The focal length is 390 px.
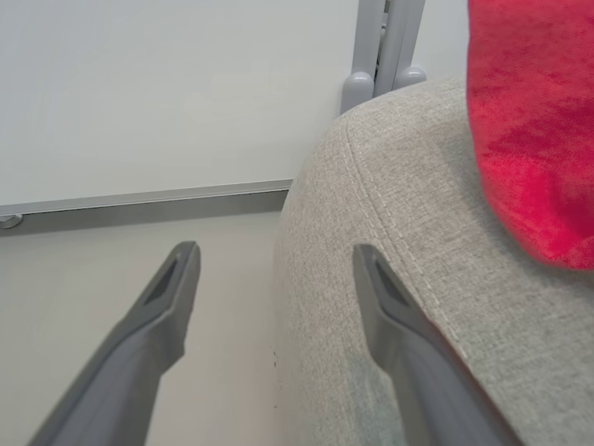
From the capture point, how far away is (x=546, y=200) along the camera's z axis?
120 millimetres

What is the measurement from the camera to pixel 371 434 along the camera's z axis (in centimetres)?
12.5

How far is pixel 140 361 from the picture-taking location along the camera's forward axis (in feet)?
0.226

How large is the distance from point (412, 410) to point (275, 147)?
525 mm

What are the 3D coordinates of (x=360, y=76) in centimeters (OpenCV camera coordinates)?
(8.0, -18.8, 51.7)

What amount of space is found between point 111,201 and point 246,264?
0.236 metres

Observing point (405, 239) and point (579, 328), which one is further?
point (405, 239)

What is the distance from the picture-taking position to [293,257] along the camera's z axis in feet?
0.723

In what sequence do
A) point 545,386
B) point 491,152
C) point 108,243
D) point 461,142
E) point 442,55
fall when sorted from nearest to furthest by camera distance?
point 545,386
point 491,152
point 461,142
point 442,55
point 108,243

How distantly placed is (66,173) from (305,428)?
1.756 feet

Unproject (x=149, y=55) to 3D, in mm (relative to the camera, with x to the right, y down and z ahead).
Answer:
(-179, -203, 465)

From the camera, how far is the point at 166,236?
0.644 meters

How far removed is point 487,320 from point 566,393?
0.027m

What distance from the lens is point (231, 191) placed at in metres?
0.611

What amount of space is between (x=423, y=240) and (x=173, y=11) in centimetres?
42.4

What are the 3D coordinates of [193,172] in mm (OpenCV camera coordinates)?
(-156, -77, 579)

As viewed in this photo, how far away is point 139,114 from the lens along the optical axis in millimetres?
508

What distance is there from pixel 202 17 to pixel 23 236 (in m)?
0.493

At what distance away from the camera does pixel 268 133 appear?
0.556 metres

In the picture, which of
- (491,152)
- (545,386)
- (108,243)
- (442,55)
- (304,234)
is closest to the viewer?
(545,386)

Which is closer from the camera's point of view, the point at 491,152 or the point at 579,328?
the point at 579,328

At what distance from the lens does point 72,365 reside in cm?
46.1

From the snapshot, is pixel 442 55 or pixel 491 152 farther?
pixel 442 55
